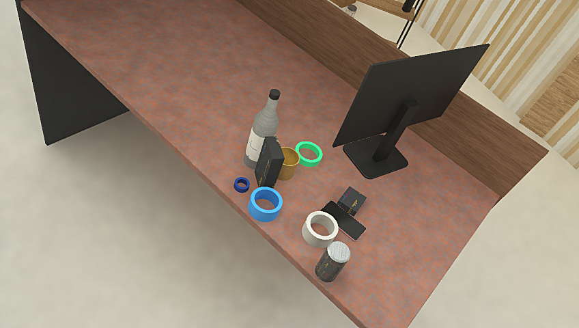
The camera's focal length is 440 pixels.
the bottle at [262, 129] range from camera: 4.4 ft
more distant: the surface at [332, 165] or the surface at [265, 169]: The surface at [332, 165]
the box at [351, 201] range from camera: 4.7 ft
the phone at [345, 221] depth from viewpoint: 4.6 ft
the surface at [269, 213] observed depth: 4.3 ft
